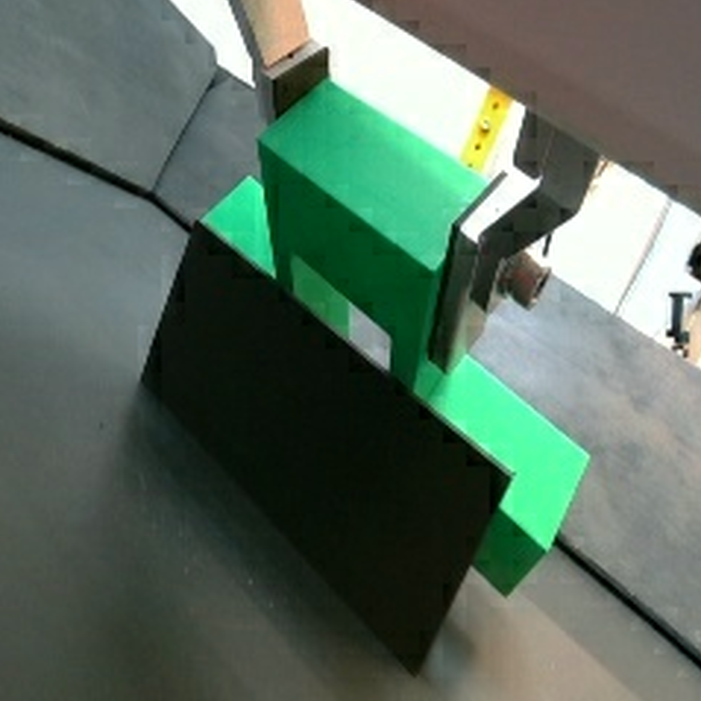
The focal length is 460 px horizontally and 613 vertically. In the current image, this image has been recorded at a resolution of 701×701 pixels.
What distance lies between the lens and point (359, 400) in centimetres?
13.3

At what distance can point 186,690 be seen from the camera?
0.270ft

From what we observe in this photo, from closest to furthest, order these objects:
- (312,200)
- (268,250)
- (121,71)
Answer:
1. (312,200)
2. (268,250)
3. (121,71)

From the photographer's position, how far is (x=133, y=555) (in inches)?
3.92

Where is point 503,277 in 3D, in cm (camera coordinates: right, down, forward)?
(4.8, -1.7, 14.4)

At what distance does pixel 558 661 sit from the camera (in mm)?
181

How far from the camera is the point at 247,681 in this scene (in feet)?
0.30

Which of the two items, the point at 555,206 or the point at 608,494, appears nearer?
the point at 555,206

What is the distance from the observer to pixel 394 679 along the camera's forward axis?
11.8 cm

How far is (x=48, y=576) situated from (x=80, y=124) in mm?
403

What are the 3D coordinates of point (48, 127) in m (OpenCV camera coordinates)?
(-0.246, -0.136, 0.366)

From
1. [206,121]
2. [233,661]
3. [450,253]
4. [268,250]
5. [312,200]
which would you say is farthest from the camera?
[206,121]

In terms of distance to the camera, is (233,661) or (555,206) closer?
(233,661)

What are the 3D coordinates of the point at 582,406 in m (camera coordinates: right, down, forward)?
(0.188, 0.034, 0.375)

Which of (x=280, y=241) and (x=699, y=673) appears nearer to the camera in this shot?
(x=280, y=241)

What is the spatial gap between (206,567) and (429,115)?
1197 mm

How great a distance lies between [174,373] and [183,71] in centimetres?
47.3

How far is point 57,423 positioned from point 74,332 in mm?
53

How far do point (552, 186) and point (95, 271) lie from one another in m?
0.21

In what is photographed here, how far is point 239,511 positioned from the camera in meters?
0.14

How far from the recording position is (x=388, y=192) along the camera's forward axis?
0.16 m

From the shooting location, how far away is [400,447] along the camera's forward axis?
0.420ft

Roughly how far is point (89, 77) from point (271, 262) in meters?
0.29
